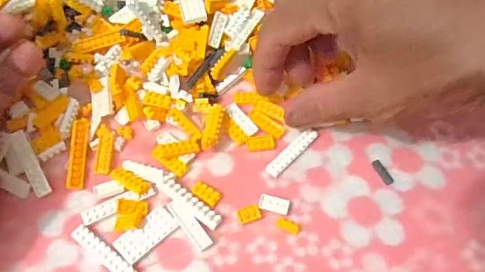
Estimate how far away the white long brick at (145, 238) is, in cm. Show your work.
Endpoints: (121, 255), (171, 214)
Actual size ~ 3.4 cm
Size in pixels = sqrt((171 - 121)**2 + (255 - 214)**2) = 65 px
Focal length ~ 460 px
Depth = focal length * actual size / size in pixels = 460 * 3.4 / 65 = 24.1 cm
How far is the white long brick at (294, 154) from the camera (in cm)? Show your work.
Endpoints: (269, 175), (315, 130)
Actual size ~ 3.8 cm
Size in pixels = sqrt((315 - 269)**2 + (175 - 130)**2) = 64 px
Depth = focal length * actual size / size in pixels = 460 * 3.8 / 64 = 27.3 cm
